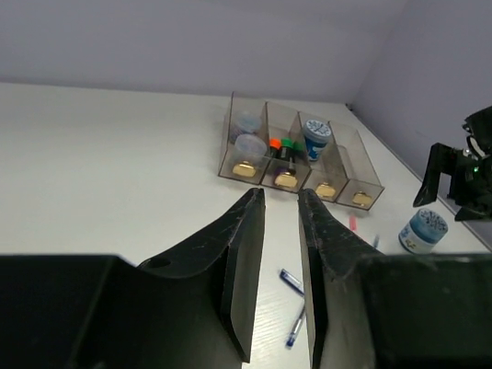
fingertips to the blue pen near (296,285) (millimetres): 413
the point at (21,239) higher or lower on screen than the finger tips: lower
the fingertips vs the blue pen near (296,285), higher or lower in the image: higher
